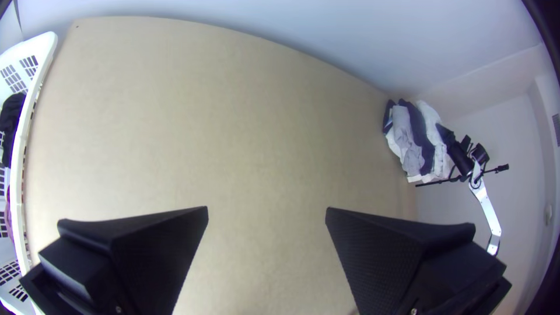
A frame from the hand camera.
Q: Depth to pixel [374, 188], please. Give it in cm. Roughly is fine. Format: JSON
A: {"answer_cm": 52}
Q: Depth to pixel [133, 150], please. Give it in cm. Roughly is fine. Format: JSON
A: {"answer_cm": 25}
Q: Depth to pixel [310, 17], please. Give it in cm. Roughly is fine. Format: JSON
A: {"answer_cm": 46}
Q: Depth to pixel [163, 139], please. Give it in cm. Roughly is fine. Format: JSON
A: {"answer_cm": 28}
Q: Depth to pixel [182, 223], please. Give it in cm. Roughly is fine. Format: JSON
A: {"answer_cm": 8}
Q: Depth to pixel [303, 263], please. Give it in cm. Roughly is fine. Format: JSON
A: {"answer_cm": 35}
